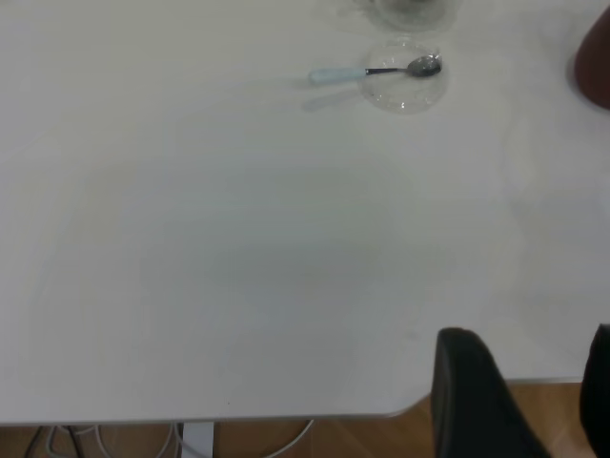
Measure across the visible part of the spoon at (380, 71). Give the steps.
Real size ≈ 13.3 cm
Opposite edges: (310, 81), (441, 64)
Apparent size = √((441 - 310)² + (81 - 64)²) = 132 px
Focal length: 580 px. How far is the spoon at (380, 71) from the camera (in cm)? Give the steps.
Depth = focal length · real size / apparent size = 580 · 13.3 / 132 = 58.4 cm
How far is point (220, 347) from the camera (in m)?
0.47
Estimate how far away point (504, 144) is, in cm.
55.1
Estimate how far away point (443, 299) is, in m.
0.48
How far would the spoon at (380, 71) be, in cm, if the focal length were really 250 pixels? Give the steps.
Depth = focal length · real size / apparent size = 250 · 13.3 / 132 = 25.2 cm
